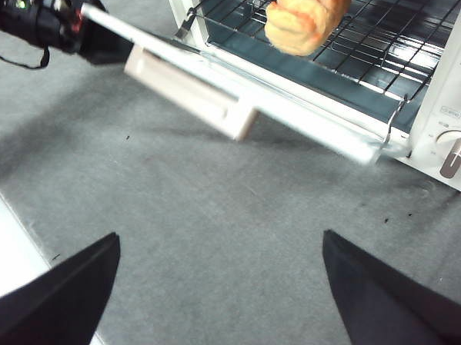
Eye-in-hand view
In this picture, the bread located at column 307, row 15 is left of the gripper or right?

Relative to my fingers, the bread located at column 307, row 15 is on my right.

how far forward must the claw go to be level with the bread located at column 307, row 15

The along-axis distance from the fingertips to the bread located at column 307, row 15 works out to 23.3 centimeters.

